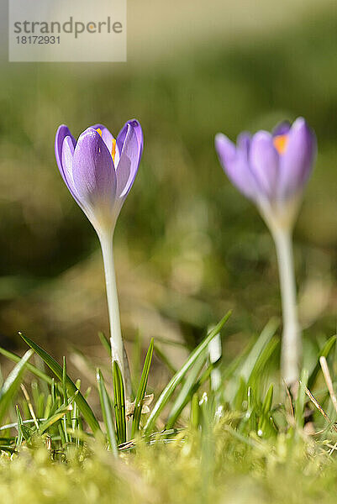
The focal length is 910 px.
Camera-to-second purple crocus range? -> 14.9 in
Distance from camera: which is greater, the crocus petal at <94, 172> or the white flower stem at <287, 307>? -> The white flower stem
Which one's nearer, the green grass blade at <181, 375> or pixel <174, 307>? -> The green grass blade at <181, 375>
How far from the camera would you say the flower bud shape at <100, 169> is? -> 10.5 in
